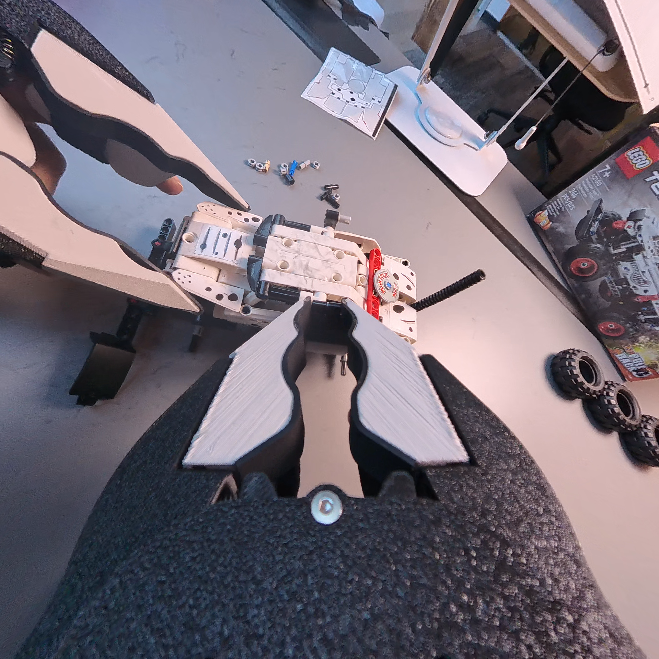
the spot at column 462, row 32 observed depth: 233.7 cm
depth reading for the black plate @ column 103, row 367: 17.3 cm
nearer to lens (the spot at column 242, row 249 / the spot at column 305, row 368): the spot at column 242, row 249
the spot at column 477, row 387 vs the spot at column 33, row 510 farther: the spot at column 477, row 387
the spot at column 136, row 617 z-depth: 3.9 cm
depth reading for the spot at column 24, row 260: 10.8 cm
